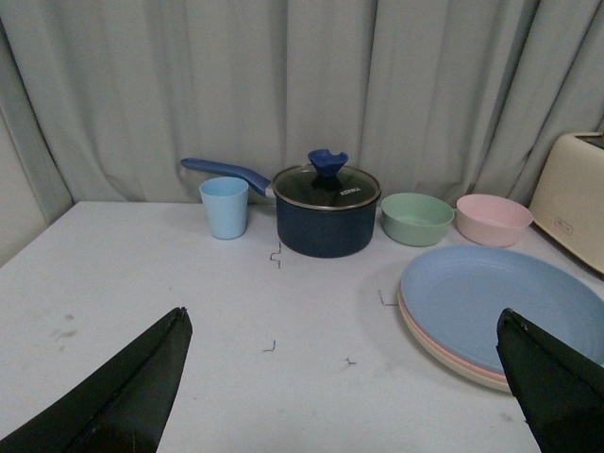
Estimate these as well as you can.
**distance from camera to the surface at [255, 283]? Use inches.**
20.4 inches.

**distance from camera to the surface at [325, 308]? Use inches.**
18.8 inches.

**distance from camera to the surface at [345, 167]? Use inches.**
25.1 inches.

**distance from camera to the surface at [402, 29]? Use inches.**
20.7 inches.

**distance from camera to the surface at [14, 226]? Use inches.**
22.6 inches.

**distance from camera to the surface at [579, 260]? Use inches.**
23.1 inches.

